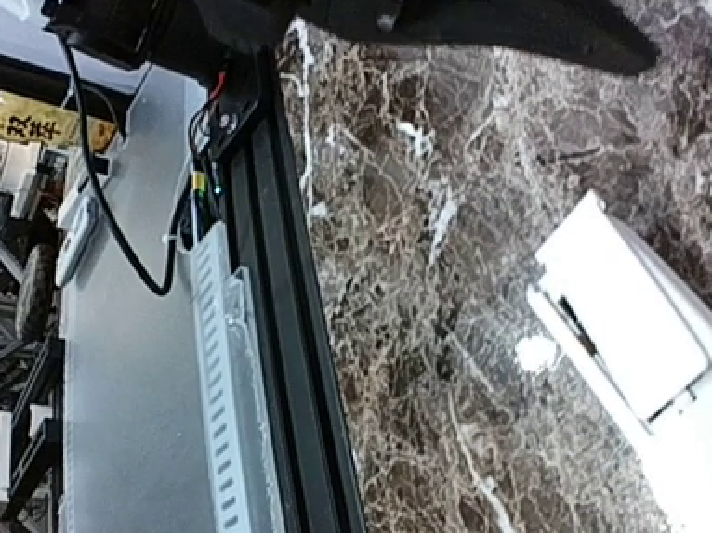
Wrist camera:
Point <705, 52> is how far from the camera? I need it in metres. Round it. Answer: ~0.17 metres
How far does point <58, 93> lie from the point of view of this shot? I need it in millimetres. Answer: ~667 millimetres
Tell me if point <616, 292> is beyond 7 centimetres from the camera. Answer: Yes
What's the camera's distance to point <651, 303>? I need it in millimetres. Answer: ~147 millimetres
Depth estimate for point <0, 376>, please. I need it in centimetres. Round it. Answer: ~258 centimetres
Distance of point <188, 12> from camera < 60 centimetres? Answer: Yes
